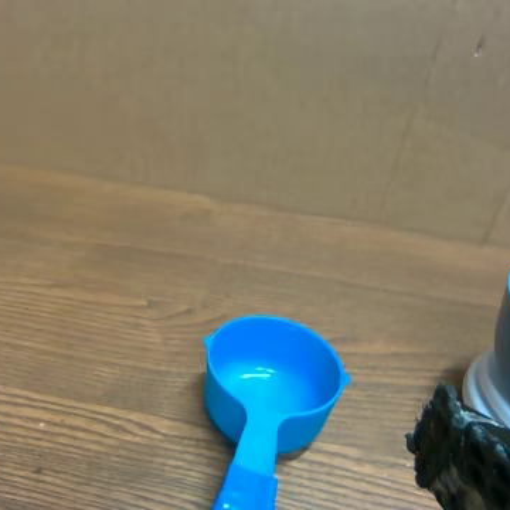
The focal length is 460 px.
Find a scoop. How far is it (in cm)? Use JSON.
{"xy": [276, 376], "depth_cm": 33.1}
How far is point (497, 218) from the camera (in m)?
0.598
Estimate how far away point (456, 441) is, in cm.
8.6
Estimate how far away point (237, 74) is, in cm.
54.9
